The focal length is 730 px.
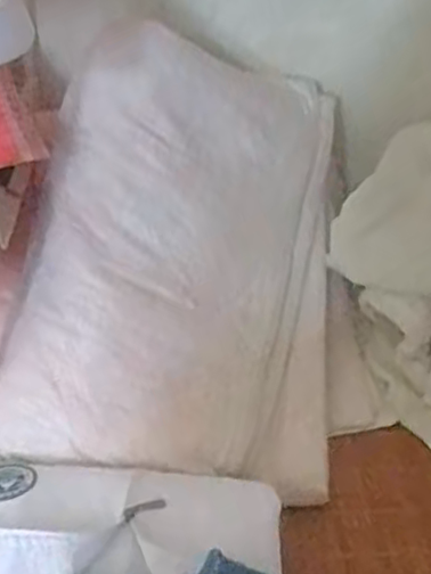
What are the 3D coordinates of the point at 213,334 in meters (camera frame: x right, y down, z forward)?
(-0.002, 0.050, 0.772)

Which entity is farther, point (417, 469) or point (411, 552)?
point (417, 469)

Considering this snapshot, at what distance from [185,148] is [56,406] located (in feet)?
1.03

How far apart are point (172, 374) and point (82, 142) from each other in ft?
0.87

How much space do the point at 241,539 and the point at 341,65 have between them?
26.10 inches

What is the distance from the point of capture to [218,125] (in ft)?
2.72

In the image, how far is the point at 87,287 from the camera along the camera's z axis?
0.76m

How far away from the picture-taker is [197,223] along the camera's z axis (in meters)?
0.81

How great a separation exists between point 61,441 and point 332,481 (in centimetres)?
28.1

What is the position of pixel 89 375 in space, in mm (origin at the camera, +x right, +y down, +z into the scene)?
(-128, 89, 733)

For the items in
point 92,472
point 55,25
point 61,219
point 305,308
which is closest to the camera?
point 92,472

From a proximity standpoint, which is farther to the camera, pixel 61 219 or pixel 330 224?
pixel 330 224

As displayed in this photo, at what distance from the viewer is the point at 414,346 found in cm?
84.7

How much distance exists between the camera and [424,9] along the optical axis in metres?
1.00

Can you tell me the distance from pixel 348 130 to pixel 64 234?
1.634 ft

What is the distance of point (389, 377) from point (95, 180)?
39.9 centimetres

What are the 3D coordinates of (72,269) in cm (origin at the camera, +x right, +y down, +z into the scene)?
(-15.0, -1.9, 76.0)

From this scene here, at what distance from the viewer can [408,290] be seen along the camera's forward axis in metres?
0.84

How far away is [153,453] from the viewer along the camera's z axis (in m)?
0.72

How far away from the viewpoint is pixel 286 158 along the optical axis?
87.9 cm

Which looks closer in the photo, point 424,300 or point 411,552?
point 411,552

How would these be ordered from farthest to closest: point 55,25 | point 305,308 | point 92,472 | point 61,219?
1. point 55,25
2. point 305,308
3. point 61,219
4. point 92,472

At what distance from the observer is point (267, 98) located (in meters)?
0.88
